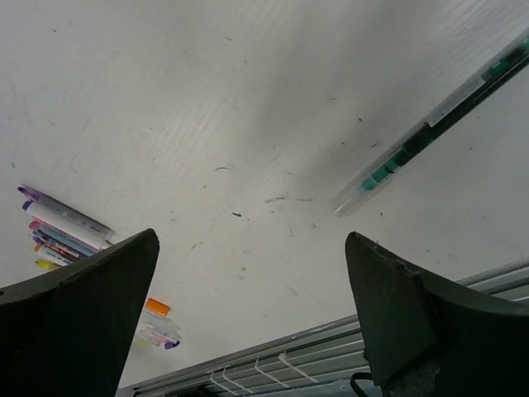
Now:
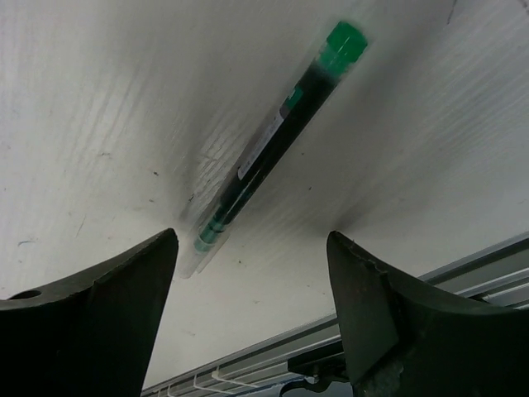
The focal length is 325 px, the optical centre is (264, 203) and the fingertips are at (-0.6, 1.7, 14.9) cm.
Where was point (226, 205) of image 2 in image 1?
[408, 148]
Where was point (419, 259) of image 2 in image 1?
out of view
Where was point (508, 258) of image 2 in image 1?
out of view
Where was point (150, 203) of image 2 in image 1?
[342, 145]
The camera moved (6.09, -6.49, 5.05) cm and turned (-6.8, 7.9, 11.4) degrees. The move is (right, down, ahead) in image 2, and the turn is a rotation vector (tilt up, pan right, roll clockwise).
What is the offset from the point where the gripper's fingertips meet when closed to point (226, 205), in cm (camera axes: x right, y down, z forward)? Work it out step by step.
Same point in image 1: (408, 148)
Lens distortion: small
Corrected for the turn = (408, 148) rotated by (6.8, -7.9, -11.4) degrees = (344, 88)
Shift in x = 344 − 226 = 118 px
Pixels from centre = 344 − 264 = 80 px
Depth = (focal length × move right − pixels from centre × move ahead) ÷ shift = (325 × 6.09 − 80 × 5.05) ÷ 118 = (1979.25 − 404) ÷ 118 = 1575.25 ÷ 118 = 13.3 cm
Right of the camera = (x − centre x) × depth ÷ focal length = (226 − 264) × 13.3 ÷ 325 = -1.6 cm
Down from the camera = (y − centre y) × depth ÷ focal length = (205 − 203) × 13.3 ÷ 325 = 0.1 cm
Offset = (right, down, depth) − fingertips = (-1.6, 0.1, 13.3) − (-0.6, 1.7, 14.9) = (-1.0, -1.6, -1.6) cm
If I closed now, would that point be between the fingertips? no
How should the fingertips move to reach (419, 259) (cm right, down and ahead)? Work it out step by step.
Same point in image 1: out of view, so can't triangulate
Depth by eye ≈ 16.8 cm
Right of the camera = (x − centre x) × depth ÷ focal length = (419 − 264) × 16.8 ÷ 325 = 8.0 cm
Down from the camera = (y − centre y) × depth ÷ focal length = (259 − 203) × 16.8 ÷ 325 = 2.9 cm
Offset = (right, down, depth) − fingertips = (8.0, 2.9, 16.8) − (-0.6, 1.7, 14.9) = (8.6, 1.2, 1.9) cm
If I closed now, would that point be between the fingertips? no
